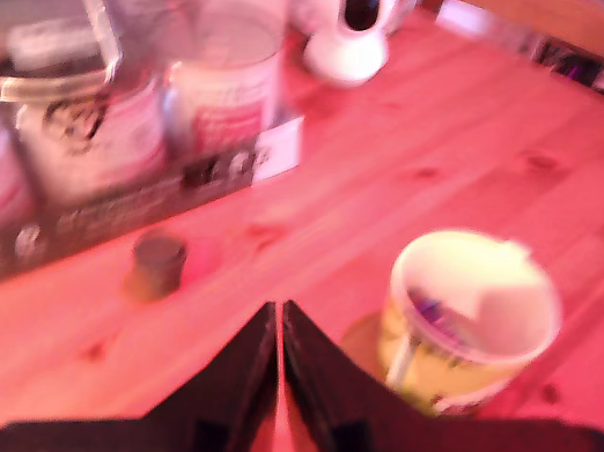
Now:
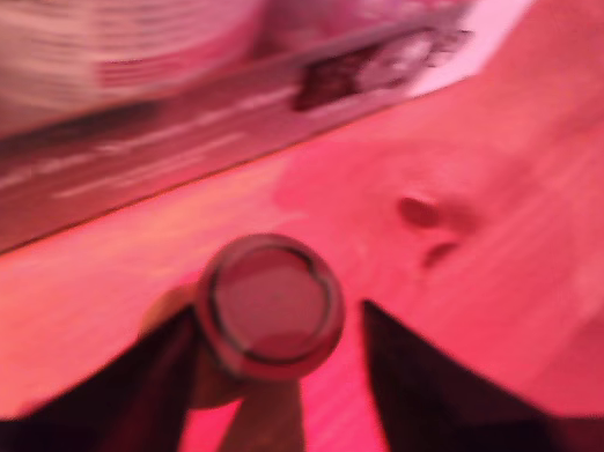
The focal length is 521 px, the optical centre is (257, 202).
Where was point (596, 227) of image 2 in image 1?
[354, 228]
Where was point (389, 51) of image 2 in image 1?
[227, 158]
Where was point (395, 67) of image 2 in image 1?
[234, 165]
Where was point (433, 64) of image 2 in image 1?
[260, 162]
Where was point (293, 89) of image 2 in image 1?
[180, 177]
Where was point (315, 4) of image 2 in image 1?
[188, 144]
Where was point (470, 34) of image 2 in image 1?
[269, 147]
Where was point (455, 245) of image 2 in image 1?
[273, 241]
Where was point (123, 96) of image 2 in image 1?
[107, 184]
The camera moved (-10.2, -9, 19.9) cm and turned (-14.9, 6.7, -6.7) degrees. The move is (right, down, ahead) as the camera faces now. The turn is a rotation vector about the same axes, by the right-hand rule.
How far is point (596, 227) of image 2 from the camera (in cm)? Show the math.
Same point in image 1: (354, 228)
Lens distortion: small
With the camera's turn undone = (354, 228) rotated by (14.9, -6.7, 6.7) degrees = (297, 99)
Disparity in x = 297 − 596 = -299 px
Pixels from centre = 297 − 257 = 40 px
Depth = (focal length × move right − pixels from centre × move ahead) / disparity = (521 × (-10.2) − 40 × 19.9) / (-299) = (-5314.2 − 796) / (-299) = -6110.2 / (-299) = 20.4 cm
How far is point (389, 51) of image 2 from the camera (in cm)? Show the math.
Same point in image 1: (227, 158)
Lens distortion: small
With the camera's turn undone = (227, 158) rotated by (14.9, -6.7, 6.7) degrees = (175, 6)
Disparity in x = 175 − 389 = -214 px
Pixels from centre = 175 − 257 = -82 px
Depth = (focal length × move right − pixels from centre × move ahead) / disparity = (521 × (-10.2) − (-82) × 19.9) / (-214) = (-5314.2 − (-1631.8)) / (-214) = -3682.4 / (-214) = 17.2 cm
